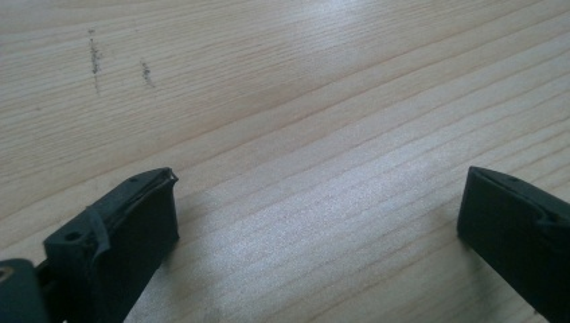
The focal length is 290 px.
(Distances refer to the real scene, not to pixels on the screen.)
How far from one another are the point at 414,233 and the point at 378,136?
0.039 metres

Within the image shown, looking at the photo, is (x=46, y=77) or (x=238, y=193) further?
(x=46, y=77)

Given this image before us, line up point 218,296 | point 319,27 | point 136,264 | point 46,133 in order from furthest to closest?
1. point 319,27
2. point 46,133
3. point 218,296
4. point 136,264

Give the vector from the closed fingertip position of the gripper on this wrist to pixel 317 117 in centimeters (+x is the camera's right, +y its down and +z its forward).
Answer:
(0.4, -2.5, 0.5)

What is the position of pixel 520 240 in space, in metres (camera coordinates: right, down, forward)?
(0.053, 0.018, 0.065)

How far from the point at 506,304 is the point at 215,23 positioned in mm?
161

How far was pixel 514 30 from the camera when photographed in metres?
0.141

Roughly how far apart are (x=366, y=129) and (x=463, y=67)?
0.190 feet

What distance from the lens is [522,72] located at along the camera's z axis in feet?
0.426

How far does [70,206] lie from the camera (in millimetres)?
103

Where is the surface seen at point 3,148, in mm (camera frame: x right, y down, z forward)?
(-110, -5, 113)

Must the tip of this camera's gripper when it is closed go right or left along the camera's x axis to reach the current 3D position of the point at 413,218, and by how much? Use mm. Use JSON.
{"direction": "right", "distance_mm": 35}

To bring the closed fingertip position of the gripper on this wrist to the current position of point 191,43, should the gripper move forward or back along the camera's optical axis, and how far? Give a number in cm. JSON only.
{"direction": "forward", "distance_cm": 2.3}

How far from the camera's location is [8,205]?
0.104 metres

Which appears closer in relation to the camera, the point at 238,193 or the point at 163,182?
the point at 163,182

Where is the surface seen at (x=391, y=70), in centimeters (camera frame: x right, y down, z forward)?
(4.8, -4.1, 13.0)

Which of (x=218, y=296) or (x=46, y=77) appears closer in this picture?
(x=218, y=296)

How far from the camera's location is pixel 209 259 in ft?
0.313

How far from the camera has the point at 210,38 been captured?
13.8 cm

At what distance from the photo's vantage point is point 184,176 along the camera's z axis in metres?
0.108

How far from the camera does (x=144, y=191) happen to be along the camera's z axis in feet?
0.242

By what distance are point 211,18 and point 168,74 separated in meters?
0.039

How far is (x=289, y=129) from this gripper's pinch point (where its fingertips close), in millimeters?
22

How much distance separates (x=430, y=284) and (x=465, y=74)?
3.64 inches

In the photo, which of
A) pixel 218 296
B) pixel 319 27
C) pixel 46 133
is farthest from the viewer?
pixel 319 27

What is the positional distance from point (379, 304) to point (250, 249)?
4.4cm

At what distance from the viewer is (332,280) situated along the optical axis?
9.3 centimetres
